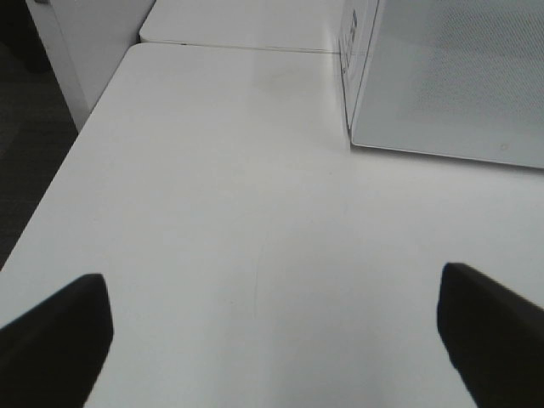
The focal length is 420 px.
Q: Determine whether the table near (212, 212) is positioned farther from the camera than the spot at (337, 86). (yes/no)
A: no
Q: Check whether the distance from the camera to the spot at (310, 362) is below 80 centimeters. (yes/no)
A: yes
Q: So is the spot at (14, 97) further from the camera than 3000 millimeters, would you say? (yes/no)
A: no
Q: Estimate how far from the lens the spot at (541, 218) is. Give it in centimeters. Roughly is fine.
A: Roughly 45 centimeters from the viewpoint.
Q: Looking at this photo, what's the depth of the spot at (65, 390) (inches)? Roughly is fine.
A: Estimated at 4 inches.
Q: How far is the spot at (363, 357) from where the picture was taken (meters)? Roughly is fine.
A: Its depth is about 0.35 meters.
